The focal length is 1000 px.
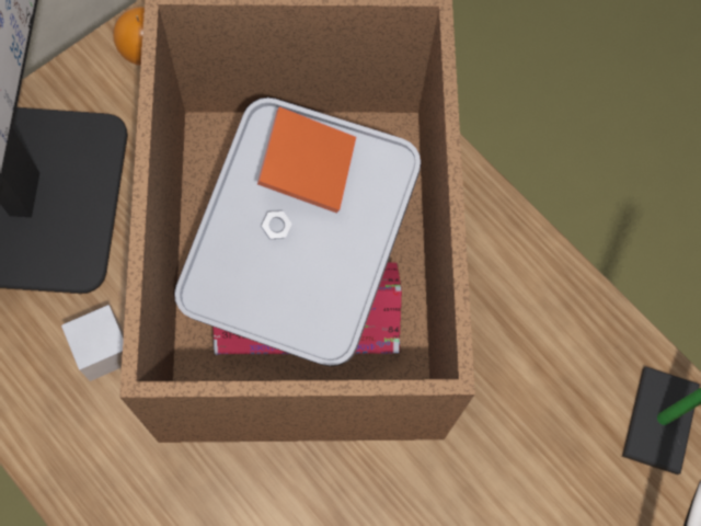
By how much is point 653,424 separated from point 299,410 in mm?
398

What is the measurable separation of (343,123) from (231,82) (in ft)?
0.57

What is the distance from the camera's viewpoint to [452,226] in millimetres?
906

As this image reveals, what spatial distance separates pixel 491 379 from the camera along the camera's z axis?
42.70 inches

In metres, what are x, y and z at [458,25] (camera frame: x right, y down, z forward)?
(0.242, -0.533, 2.255)

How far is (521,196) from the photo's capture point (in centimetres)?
116.0

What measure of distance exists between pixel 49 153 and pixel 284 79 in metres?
0.28

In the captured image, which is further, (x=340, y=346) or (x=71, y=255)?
(x=71, y=255)

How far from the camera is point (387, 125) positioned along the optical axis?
1182 mm

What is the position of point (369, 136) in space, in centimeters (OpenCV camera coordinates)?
(1.9, -12.8, 101.9)

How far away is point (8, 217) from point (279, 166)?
351 mm

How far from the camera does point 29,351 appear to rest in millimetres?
1079

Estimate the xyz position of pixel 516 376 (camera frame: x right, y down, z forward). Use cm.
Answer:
(18.0, 12.3, 108.7)

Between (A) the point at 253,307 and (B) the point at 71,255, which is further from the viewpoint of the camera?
(B) the point at 71,255

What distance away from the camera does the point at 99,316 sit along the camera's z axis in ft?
3.42

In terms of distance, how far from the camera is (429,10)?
39.05 inches

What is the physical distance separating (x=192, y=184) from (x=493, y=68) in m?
1.23

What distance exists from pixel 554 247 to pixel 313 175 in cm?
31.9

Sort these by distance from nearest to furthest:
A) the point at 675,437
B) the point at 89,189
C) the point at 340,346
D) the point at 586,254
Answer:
the point at 340,346 → the point at 675,437 → the point at 89,189 → the point at 586,254

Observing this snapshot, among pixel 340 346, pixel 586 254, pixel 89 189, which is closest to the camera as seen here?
pixel 340 346

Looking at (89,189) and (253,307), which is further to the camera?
(89,189)

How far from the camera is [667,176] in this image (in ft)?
7.03

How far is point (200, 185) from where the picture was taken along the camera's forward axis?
1148 mm
